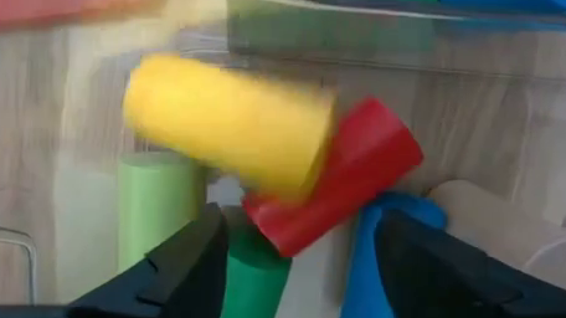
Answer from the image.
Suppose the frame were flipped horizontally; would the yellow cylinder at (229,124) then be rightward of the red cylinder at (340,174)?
yes

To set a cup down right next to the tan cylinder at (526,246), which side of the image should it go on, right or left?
right

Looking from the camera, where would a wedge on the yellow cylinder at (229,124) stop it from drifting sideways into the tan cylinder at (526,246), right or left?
right

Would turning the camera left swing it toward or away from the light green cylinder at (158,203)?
toward

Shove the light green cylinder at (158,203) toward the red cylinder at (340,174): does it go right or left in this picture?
right

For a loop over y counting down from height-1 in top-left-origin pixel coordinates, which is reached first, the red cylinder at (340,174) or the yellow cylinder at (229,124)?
the red cylinder

